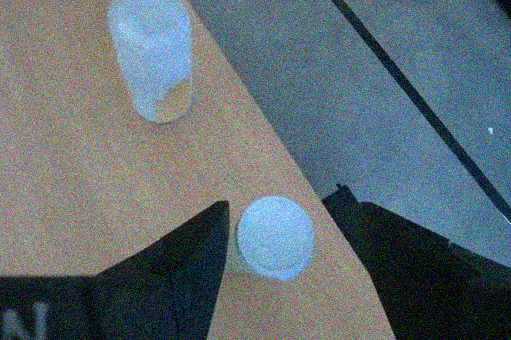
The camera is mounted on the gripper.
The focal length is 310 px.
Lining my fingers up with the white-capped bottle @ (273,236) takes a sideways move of 0.008 m left.
